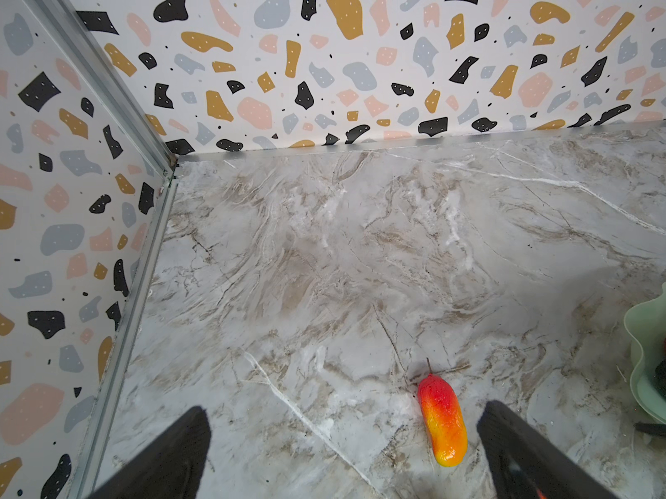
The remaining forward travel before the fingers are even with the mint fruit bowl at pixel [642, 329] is 7.2 in.
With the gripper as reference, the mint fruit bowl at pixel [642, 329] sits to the right.
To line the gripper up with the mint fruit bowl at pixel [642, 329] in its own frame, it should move 13.3 in to the right and 4.6 in down.
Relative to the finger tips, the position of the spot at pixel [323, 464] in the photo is lower.
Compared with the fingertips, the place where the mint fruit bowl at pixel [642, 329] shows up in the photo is higher.
